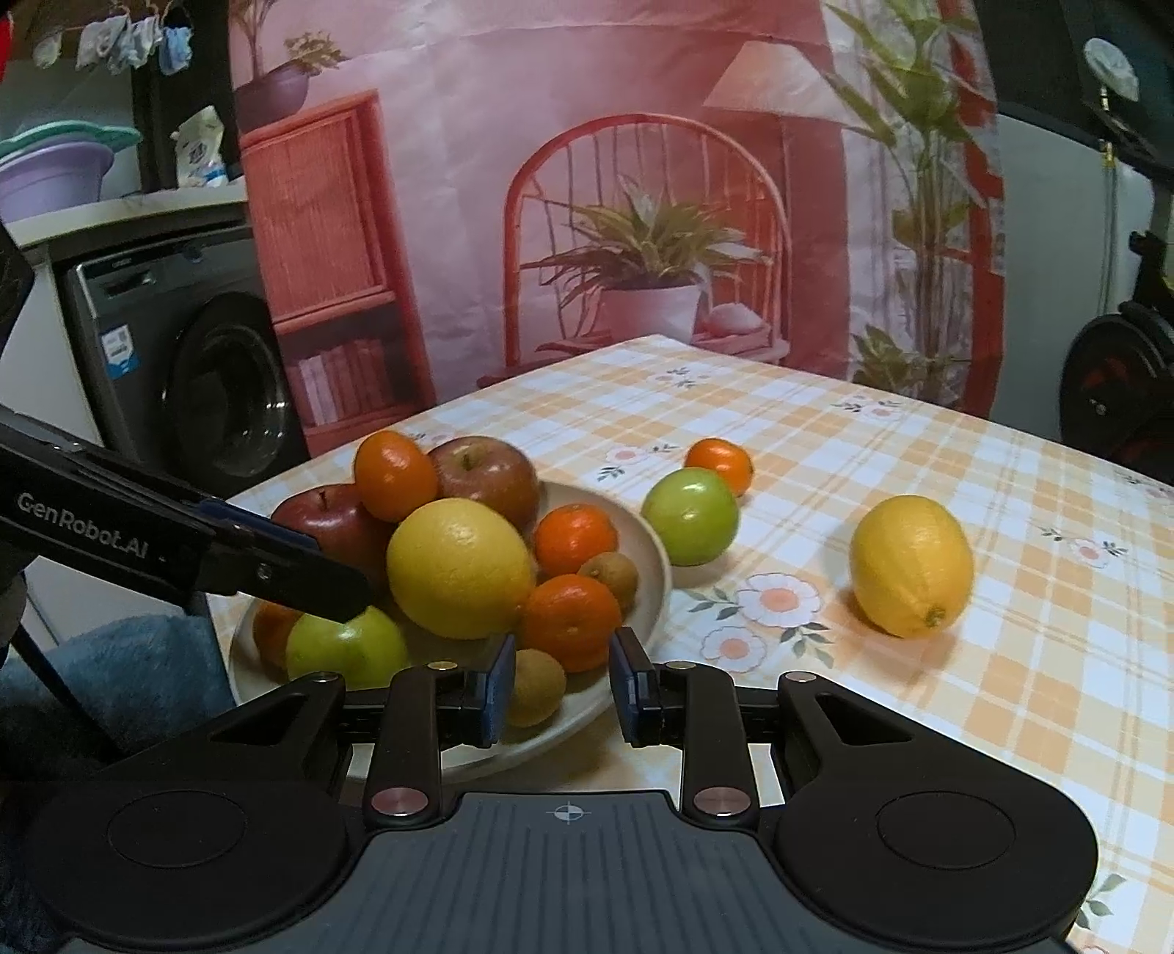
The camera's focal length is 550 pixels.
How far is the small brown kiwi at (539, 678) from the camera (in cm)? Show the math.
Real size ≈ 2.5 cm
Endpoints: (533, 727), (543, 652)
Size in the image = √((543 − 533)² + (727 − 652)²) = 76 px
Depth = focal length × real size ÷ size in the image = 550 × 2.5 ÷ 76 = 18.1 cm
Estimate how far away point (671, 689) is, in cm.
10.1
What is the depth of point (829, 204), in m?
0.642
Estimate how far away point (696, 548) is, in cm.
24.4
